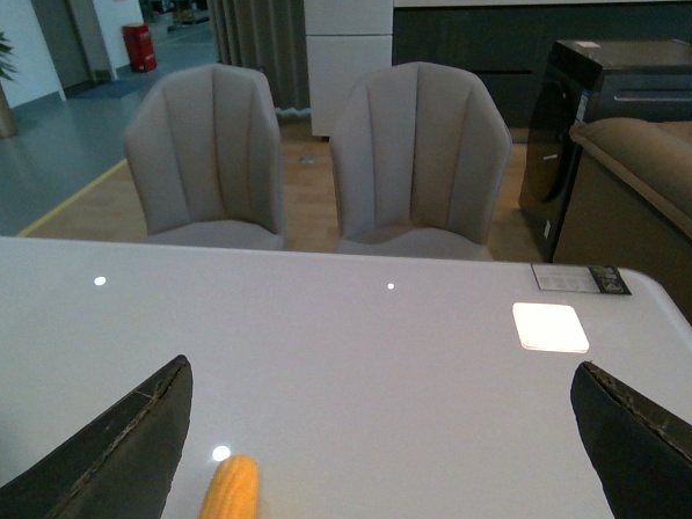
Input: Depth of pixel (x=408, y=350) from the viewer in inches? Just the number.
Output: 24.1
Input: Depth of pixel (x=617, y=304) from the viewer in inches? Just the number.
Output: 27.3
Input: Depth of pixel (x=290, y=418) from the viewer in inches? Just the number.
Output: 20.1
